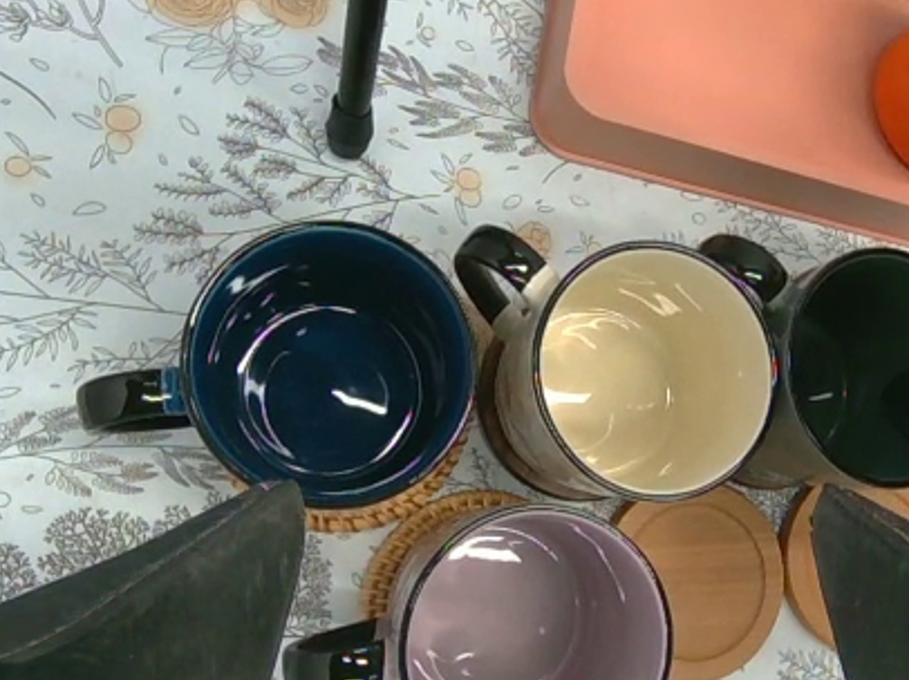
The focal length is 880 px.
Gust hitting the cream mug at (636,372) on its outward-facing side: would it move left or right in the photo?
Left
Would turning the camera left swing it toward or away from the pink tray at (710,45)?
Away from
